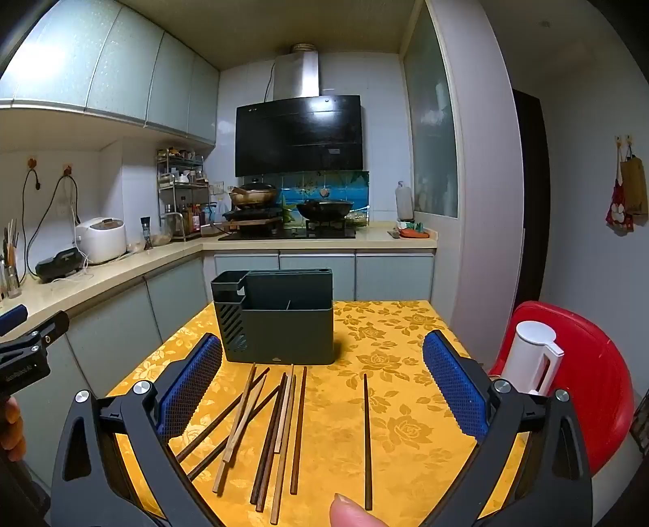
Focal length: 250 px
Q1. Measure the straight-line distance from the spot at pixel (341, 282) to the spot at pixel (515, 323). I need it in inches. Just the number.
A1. 31.2

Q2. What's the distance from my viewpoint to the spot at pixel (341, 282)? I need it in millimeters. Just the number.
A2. 1189

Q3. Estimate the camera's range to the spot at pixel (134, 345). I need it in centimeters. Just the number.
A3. 71.8

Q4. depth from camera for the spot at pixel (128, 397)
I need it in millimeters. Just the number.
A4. 54

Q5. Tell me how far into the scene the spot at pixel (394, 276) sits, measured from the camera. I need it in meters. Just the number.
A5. 1.151

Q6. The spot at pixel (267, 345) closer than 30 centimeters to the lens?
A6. no

